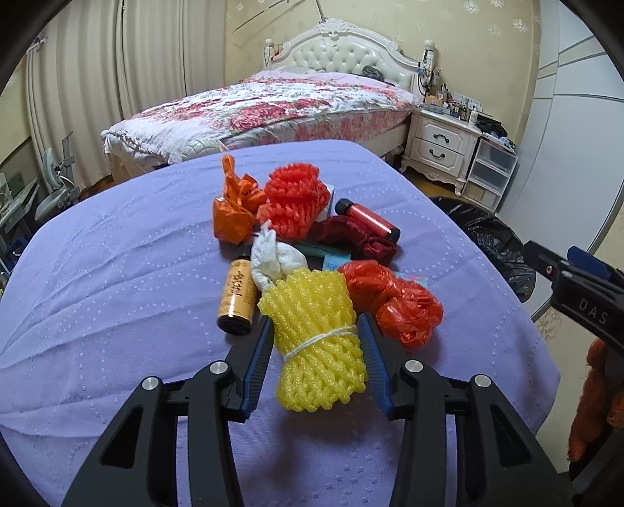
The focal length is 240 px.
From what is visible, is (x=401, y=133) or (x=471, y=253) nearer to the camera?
(x=471, y=253)

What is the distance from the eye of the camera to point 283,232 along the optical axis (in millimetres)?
171

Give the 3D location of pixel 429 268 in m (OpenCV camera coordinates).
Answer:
(0.103, 0.006, 0.197)

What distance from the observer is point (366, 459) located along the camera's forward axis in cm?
9.8

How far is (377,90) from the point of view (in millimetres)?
1205

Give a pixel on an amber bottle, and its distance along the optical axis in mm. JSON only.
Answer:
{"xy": [237, 295], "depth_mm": 149}

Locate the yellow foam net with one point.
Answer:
(318, 343)

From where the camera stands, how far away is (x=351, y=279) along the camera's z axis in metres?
0.142

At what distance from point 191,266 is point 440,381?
0.201m

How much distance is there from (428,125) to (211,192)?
1.707 meters

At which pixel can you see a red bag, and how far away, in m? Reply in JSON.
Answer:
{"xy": [394, 300], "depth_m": 0.130}

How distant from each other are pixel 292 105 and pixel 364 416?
858mm

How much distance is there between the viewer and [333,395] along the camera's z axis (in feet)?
0.305

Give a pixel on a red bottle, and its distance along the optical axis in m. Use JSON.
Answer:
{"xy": [367, 219], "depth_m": 0.212}

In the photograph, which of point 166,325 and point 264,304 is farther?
point 166,325

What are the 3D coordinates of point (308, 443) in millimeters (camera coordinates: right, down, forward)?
(-4, 101, 106)

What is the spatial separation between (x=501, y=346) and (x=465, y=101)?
2.147m

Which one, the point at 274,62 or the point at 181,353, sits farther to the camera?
the point at 274,62

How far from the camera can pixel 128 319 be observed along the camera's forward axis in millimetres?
148

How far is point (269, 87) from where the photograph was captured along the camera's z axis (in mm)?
1326

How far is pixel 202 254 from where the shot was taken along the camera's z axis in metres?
0.203

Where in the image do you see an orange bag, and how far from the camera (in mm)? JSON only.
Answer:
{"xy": [234, 209], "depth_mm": 196}
